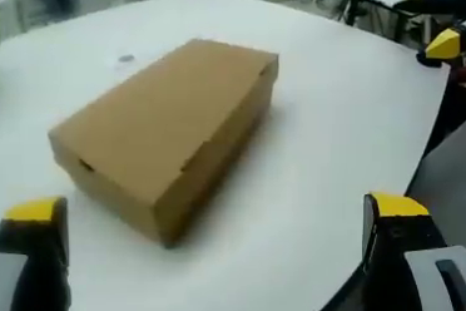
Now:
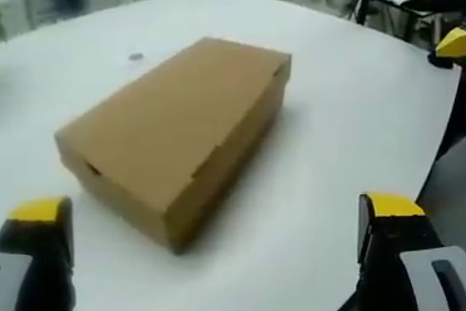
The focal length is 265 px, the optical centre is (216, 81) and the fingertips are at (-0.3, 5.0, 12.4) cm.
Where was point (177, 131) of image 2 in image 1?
[166, 127]
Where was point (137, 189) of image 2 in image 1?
[129, 185]
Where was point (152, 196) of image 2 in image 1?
[142, 189]
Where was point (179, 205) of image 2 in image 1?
[169, 197]
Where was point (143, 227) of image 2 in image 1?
[135, 223]
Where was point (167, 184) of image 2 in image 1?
[157, 177]
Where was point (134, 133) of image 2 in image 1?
[125, 130]
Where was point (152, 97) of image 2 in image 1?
[142, 95]
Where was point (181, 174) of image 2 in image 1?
[170, 168]
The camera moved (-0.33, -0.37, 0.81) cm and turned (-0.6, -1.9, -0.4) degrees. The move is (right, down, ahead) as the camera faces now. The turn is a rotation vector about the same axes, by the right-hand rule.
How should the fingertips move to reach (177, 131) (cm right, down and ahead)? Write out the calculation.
Same point in image 1: (166, 127)
Lens distortion: small
Corrected for the turn = (166, 127) rotated by (0.6, 1.9, 0.4) degrees = (175, 124)
Disparity in y = 124 - 131 = -7 px, too small to triangulate
Depth by eye ≈ 24.7 cm
Right of the camera = (x - centre x) * depth / focal length = (177 - 216) * 24.7 / 265 = -3.6 cm
Down from the camera = (y - centre y) * depth / focal length = (131 - 81) * 24.7 / 265 = 4.7 cm
Offset = (right, down, depth) - fingertips = (-3.6, 4.7, 24.7) - (-0.3, 5.0, 12.4) = (-3.3, -0.3, 12.3) cm
Between the fingers? no
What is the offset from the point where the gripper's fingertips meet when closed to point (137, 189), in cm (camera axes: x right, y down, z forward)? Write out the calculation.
Same point in image 1: (129, 185)
Lens distortion: too large to triangulate
Depth by eye ≈ 18.7 cm
Right of the camera ≈ -6.1 cm
Down from the camera ≈ 8.4 cm
Offset = (right, down, depth) - fingertips = (-6.1, 8.4, 18.7) - (-0.3, 5.0, 12.4) = (-5.8, 3.4, 6.3) cm
Between the fingers? no
